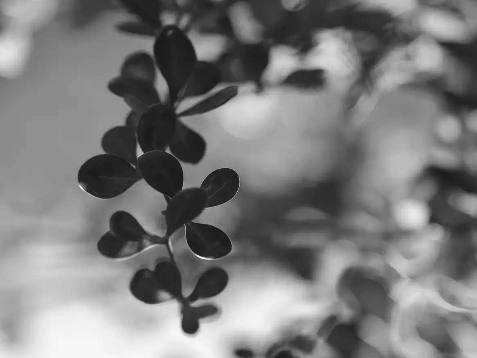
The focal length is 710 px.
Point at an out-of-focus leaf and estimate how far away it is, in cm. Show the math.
Position in the image: (174, 59)
Endpoints: (171, 25), (176, 102)
Span in pixels = sqrt((176 - 171)^2 + (102 - 25)^2) = 77 px
Physical span ≈ 2.0 cm
Distance from the camera = focal length * physical span / span in pixels = 710 * 2.0 / 77 = 18.4 cm
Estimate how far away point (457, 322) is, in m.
0.250
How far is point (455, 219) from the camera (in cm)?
25.2
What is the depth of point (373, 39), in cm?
29.4
